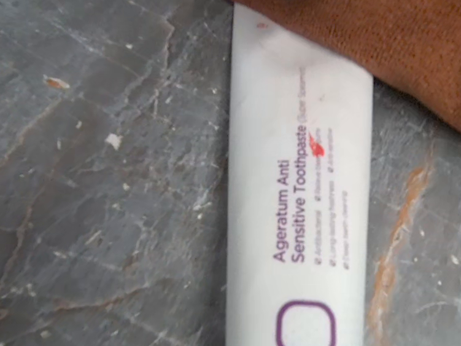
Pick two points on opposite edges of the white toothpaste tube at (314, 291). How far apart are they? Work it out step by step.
True size ≈ 3.2 cm
Opposite edges: (227, 288), (364, 293)
Apparent size = √((364 − 227)² + (293 − 288)²) = 137 px
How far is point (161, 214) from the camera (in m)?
0.114
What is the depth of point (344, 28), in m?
0.122
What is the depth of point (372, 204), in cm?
12.5
